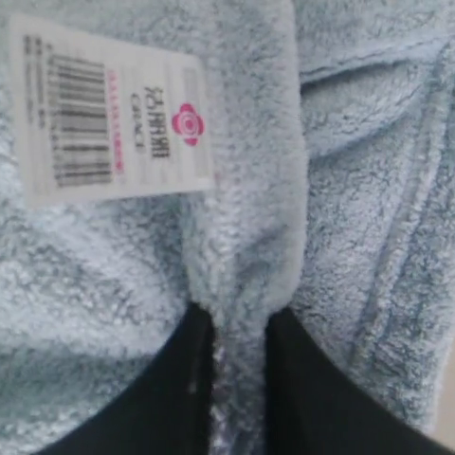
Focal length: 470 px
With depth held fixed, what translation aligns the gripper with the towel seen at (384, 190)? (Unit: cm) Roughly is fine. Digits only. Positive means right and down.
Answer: 4, -3
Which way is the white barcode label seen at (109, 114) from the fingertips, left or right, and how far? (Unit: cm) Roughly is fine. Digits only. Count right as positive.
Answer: -3
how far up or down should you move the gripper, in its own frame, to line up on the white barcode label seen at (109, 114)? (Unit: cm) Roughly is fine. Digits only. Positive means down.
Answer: -6
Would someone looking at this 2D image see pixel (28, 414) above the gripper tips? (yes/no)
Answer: no
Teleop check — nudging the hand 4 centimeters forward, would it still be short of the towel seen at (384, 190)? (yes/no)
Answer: no
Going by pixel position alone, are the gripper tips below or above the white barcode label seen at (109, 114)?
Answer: below
